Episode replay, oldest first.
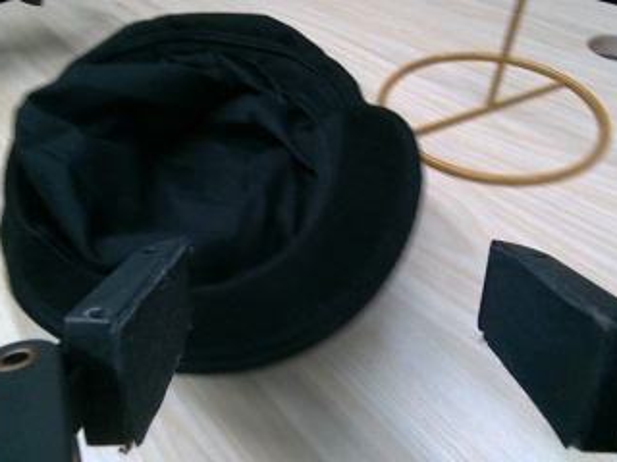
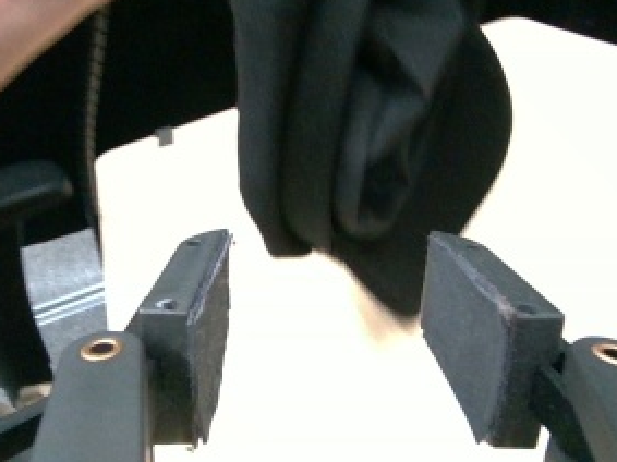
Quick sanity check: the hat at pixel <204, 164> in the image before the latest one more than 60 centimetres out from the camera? No
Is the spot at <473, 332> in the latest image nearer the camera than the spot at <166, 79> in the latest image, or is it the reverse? The spot at <473, 332> in the latest image
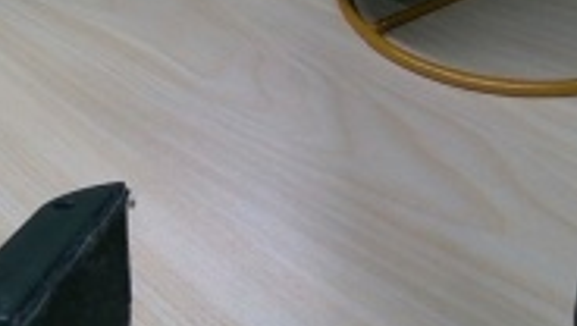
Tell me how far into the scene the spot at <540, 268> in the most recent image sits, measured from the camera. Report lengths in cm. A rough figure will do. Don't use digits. Nineteen centimetres
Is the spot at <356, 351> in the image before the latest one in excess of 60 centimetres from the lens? No
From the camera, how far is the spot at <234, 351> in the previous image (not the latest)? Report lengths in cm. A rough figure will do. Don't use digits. Thirty-one centimetres
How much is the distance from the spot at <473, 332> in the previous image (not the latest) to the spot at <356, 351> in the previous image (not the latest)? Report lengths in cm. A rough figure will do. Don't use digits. Twenty-two centimetres
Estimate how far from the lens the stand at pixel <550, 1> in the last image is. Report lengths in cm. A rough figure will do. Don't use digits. Twenty-seven centimetres
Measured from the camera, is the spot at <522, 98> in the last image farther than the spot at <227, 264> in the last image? Yes
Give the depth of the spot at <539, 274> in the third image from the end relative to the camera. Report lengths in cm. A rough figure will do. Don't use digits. Eight centimetres
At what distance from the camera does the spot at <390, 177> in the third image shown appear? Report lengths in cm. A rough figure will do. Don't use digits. Twenty-two centimetres
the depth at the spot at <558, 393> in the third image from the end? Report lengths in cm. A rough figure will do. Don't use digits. Eight centimetres
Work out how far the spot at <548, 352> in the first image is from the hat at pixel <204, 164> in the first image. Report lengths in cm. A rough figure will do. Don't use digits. Twenty-one centimetres
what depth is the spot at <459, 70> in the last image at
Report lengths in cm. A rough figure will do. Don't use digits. Twenty-five centimetres
